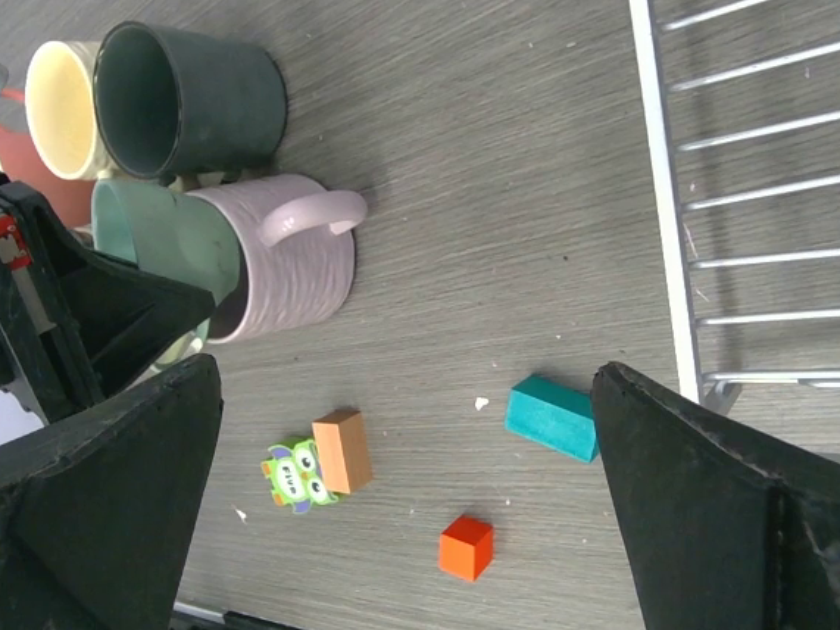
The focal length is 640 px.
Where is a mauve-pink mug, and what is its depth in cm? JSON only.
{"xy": [293, 218], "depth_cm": 33.7}
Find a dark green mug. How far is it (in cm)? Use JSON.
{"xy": [189, 86], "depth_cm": 35.3}
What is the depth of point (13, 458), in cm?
8.6
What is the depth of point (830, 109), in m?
0.257
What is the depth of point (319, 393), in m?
0.460
